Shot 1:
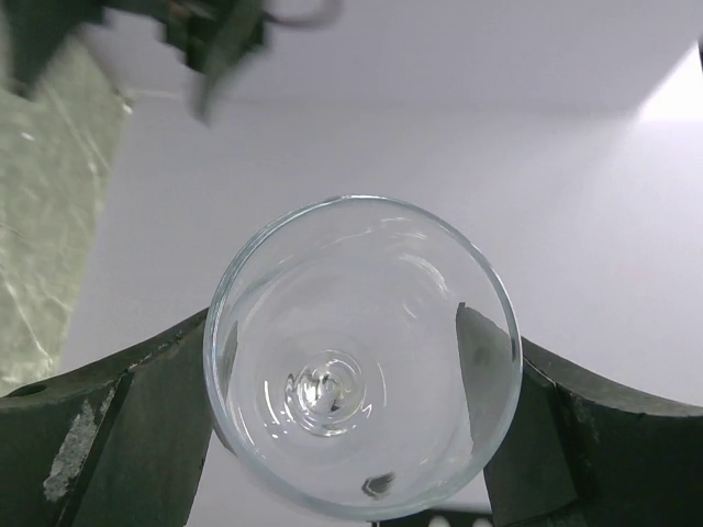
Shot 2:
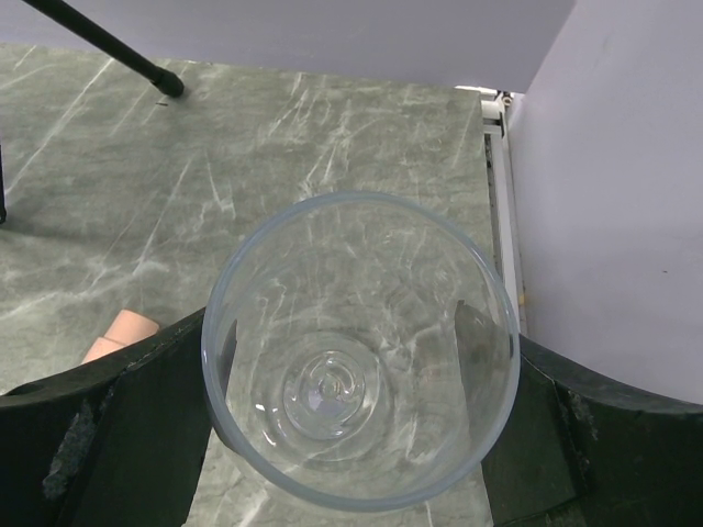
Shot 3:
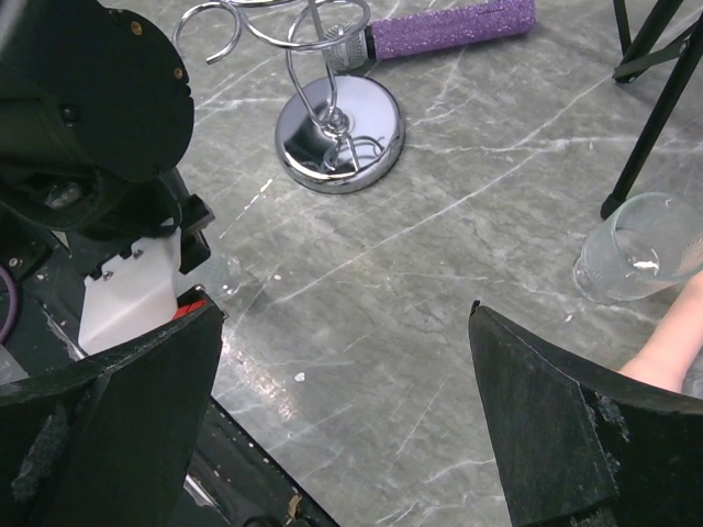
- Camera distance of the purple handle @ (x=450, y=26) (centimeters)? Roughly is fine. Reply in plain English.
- 48 cm.
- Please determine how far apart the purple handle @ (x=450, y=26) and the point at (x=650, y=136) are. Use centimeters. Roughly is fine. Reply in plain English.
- The distance is about 25 cm.
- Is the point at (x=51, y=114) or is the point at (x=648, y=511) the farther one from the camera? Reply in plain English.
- The point at (x=51, y=114) is farther.
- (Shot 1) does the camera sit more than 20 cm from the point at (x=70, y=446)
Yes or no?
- no
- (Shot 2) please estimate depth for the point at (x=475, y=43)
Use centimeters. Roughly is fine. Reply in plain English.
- 36 cm, roughly.
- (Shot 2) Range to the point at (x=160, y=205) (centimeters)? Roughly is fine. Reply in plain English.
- The point at (x=160, y=205) sits about 32 cm away.
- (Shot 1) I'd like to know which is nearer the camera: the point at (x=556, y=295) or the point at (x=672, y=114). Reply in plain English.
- Going with the point at (x=556, y=295).
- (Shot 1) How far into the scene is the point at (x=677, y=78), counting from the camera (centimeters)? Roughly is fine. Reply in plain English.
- The camera is 68 cm from the point at (x=677, y=78).
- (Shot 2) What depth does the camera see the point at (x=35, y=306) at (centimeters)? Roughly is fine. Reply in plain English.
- It's about 28 cm away.
